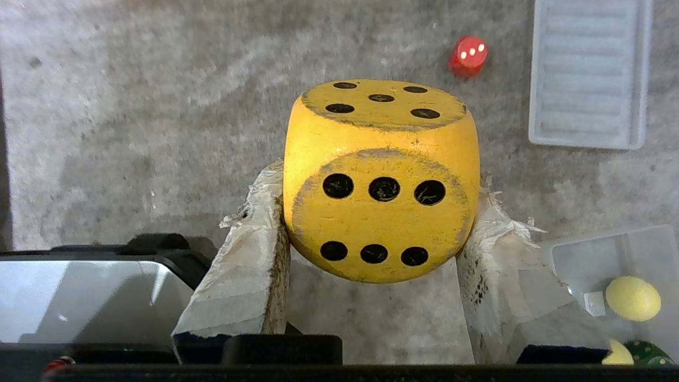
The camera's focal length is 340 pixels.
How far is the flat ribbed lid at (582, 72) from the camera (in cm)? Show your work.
Actual size ≈ 19.0 cm
Opposite edges: (531, 70), (648, 75)
Size in pixels = √((648 − 531)² + (75 − 70)²) = 117 px
Depth = focal length × actual size ÷ size in pixels = 340 × 19.0 ÷ 117 = 55.2 cm
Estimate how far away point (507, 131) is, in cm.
57.6
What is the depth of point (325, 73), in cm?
59.9
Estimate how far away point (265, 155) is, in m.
0.604
